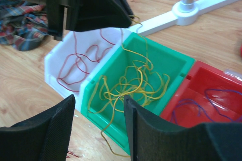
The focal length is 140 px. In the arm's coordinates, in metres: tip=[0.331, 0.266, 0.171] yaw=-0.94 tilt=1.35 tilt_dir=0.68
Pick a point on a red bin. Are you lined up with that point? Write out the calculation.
Red bin: pixel (196, 84)
Going straight down, the gripper lands at: (119, 125)
Error right in the picture ≈ 0.145 m
Error up in the picture ≈ 0.059 m
Picture right, in the arm's axes = (cos(yaw), sin(yaw)) = (cos(-0.94), sin(-0.94)) = (0.590, -0.808)
Picture up, in the arm's axes = (-sin(yaw), cos(yaw)) = (0.808, 0.590)
Move = error right × picture right + error up × picture up = 0.145 × (0.590, -0.808) + 0.059 × (0.808, 0.590) = (0.133, -0.082) m
Goal = tip + move = (0.331, 0.266) + (0.133, -0.082) = (0.464, 0.184) m
Length of the move = √(0.133² + (-0.082)²) = 0.156 m
Lined up (within 0.02 m)? 0.156 ≥ 0.02, so no
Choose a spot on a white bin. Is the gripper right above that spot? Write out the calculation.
White bin: pixel (52, 64)
Going straight down, the gripper lands at: (119, 125)
Error right in the picture ≈ -0.130 m
Error up in the picture ≈ 0.121 m
Picture right, in the arm's axes = (cos(yaw), sin(yaw)) = (cos(-0.94), sin(-0.94)) = (0.590, -0.808)
Picture up, in the arm's axes = (-sin(yaw), cos(yaw)) = (0.808, 0.590)
Move = error right × picture right + error up × picture up = -0.130 × (0.590, -0.808) + 0.121 × (0.808, 0.590) = (0.021, 0.176) m
Goal = tip + move = (0.331, 0.266) + (0.021, 0.176) = (0.352, 0.442) m
Length of the move = √(0.021² + 0.176²) = 0.177 m
Lined up (within 0.02 m)? 0.177 ≥ 0.02, so no
